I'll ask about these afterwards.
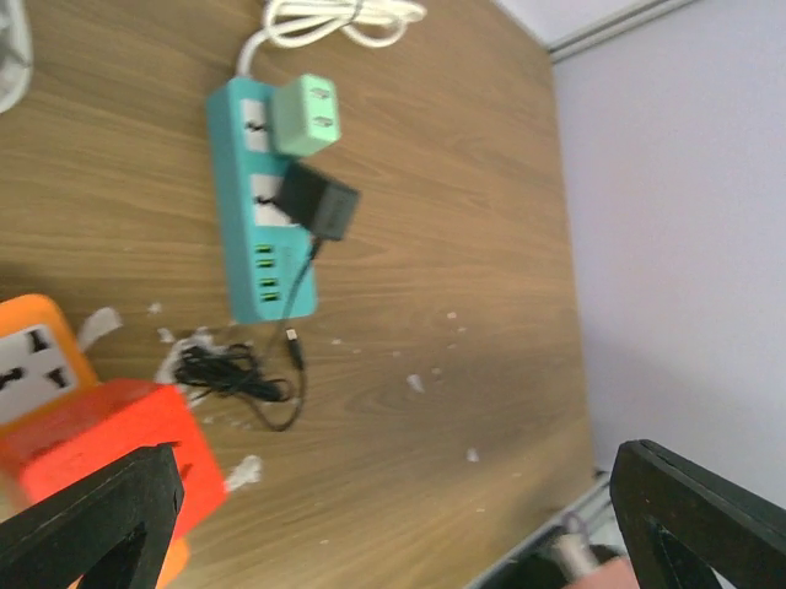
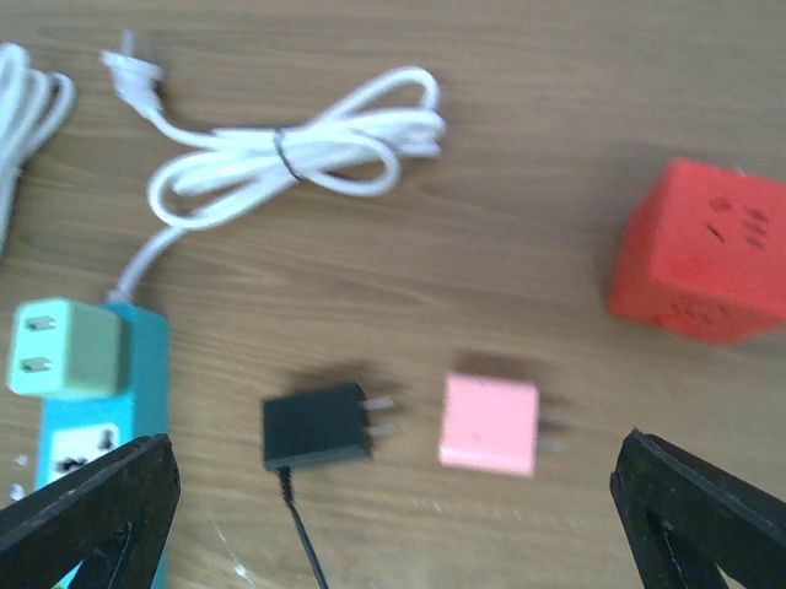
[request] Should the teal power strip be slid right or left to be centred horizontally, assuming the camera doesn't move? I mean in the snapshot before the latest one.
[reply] right
